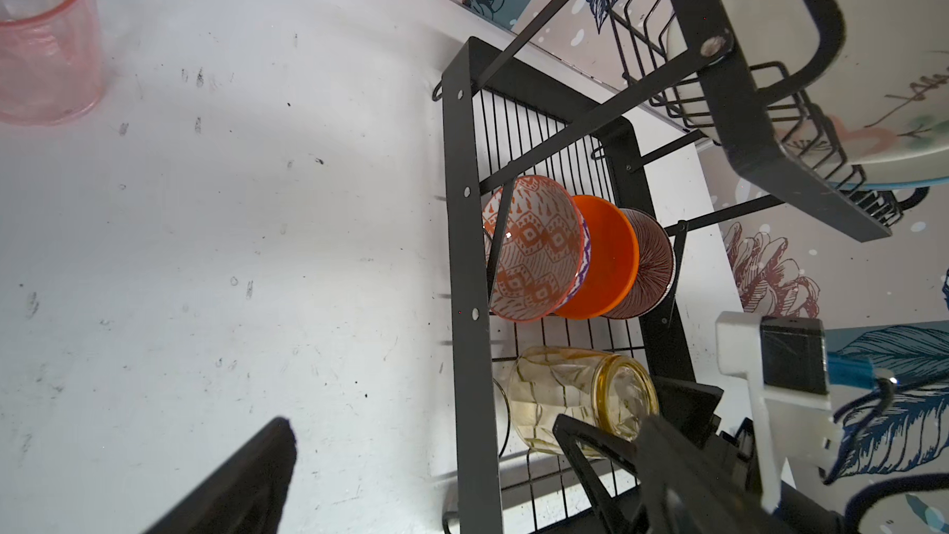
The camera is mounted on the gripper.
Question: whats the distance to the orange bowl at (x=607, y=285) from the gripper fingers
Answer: 10.5 inches

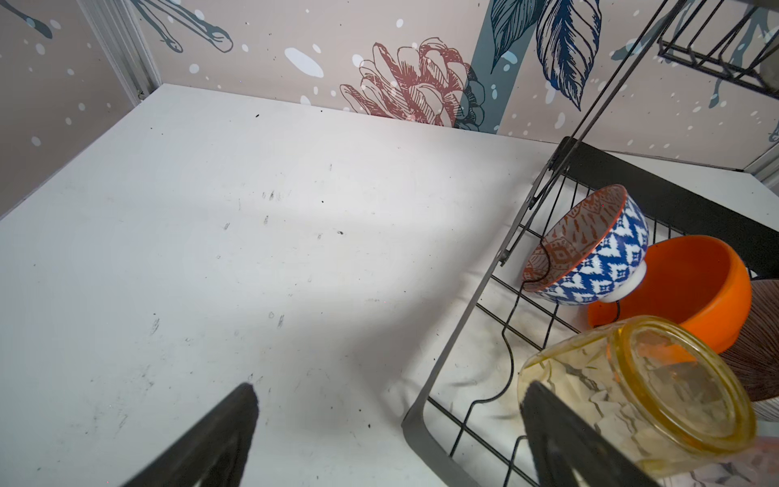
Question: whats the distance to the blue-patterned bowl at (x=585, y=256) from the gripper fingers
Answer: 6.8 inches

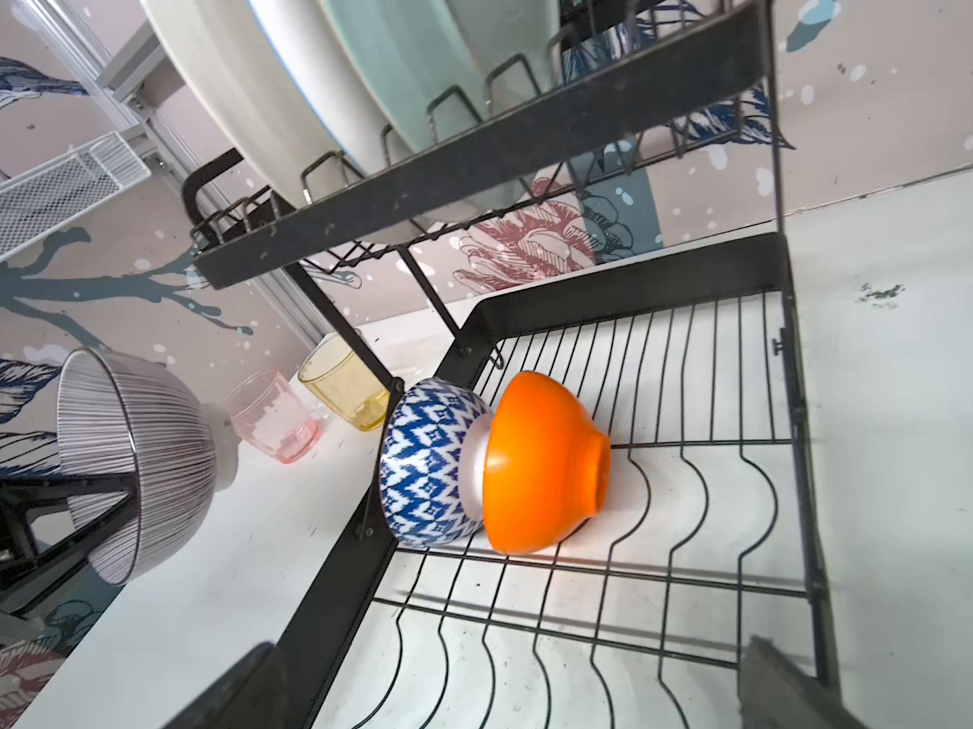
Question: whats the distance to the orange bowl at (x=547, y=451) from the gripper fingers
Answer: 6.4 inches

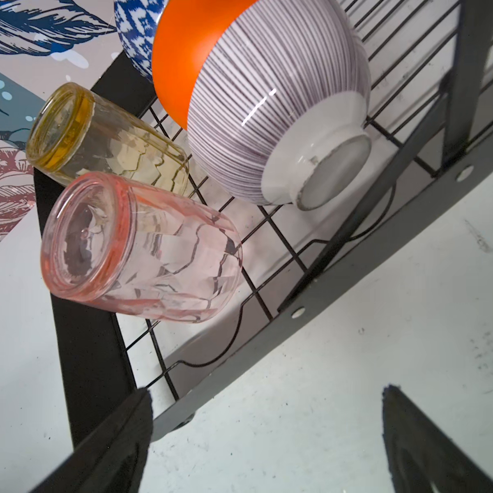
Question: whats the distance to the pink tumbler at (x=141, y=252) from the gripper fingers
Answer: 3.5 inches

